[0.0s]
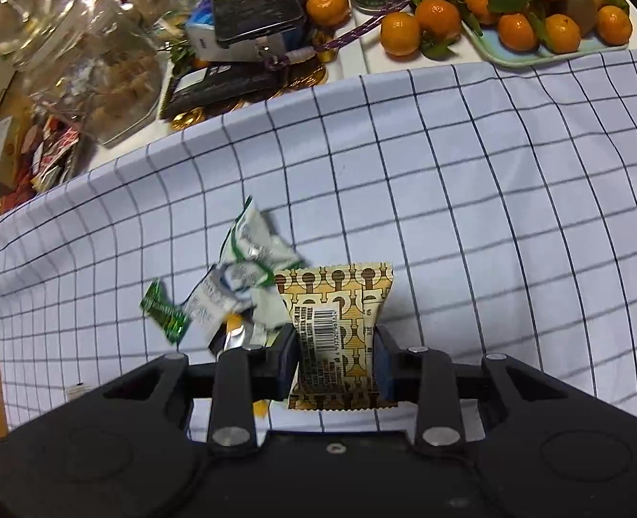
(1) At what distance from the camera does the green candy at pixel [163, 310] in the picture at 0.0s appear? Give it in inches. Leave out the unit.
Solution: 11.5
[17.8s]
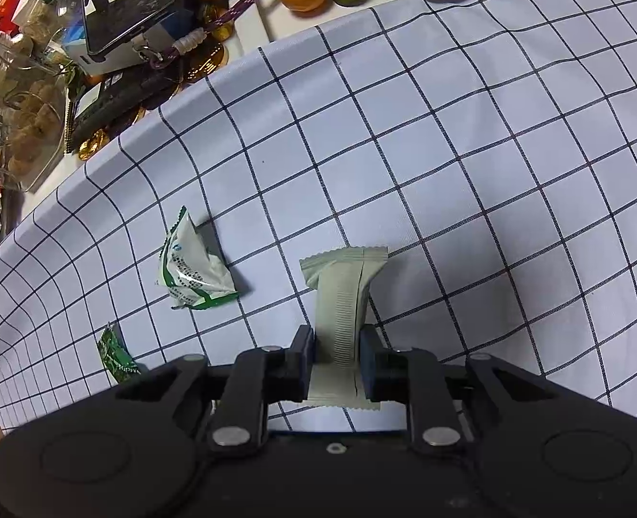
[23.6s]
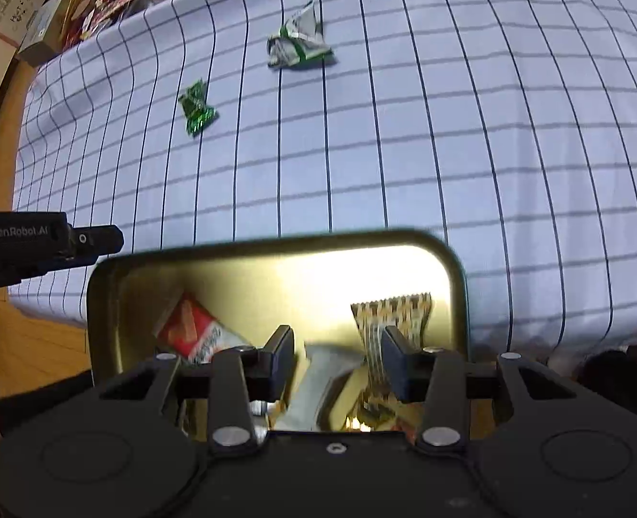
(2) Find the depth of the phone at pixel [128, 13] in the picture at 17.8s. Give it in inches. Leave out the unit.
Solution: 7.3
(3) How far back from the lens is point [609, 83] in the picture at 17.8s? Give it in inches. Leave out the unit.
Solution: 6.5
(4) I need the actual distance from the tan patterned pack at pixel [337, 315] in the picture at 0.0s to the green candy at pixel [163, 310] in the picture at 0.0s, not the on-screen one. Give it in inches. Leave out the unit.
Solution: 8.3
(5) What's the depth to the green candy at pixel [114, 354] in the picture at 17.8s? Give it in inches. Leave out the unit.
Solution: 9.9
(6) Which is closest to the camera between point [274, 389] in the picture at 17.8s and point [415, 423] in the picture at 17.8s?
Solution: point [415, 423] in the picture at 17.8s
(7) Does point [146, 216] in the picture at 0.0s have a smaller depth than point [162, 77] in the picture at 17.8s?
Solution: no
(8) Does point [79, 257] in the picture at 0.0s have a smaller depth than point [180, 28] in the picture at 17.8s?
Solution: no
